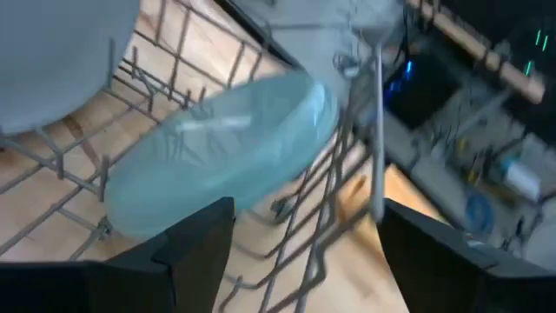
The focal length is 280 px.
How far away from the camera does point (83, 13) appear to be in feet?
0.778

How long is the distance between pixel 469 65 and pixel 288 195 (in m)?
2.524

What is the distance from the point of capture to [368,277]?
320 millimetres

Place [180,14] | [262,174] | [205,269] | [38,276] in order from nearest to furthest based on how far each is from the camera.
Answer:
[38,276]
[205,269]
[262,174]
[180,14]

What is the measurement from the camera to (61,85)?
233mm

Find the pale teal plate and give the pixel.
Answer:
(227, 156)

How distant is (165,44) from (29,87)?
9.09 inches

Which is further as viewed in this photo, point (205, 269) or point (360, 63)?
point (360, 63)

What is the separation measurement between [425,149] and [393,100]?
0.524m

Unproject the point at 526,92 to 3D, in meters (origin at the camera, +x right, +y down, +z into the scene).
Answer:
(1.691, -0.443, 1.892)

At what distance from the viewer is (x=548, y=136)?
2.206 meters

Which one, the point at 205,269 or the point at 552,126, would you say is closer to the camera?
the point at 205,269

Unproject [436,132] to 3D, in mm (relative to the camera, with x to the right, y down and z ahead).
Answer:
(1494, -235, 2632)

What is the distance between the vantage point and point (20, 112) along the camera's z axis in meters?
0.205

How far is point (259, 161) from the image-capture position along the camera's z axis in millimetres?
150

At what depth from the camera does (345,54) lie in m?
2.858

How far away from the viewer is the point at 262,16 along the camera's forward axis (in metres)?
2.539

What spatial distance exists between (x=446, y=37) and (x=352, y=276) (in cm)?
243.1
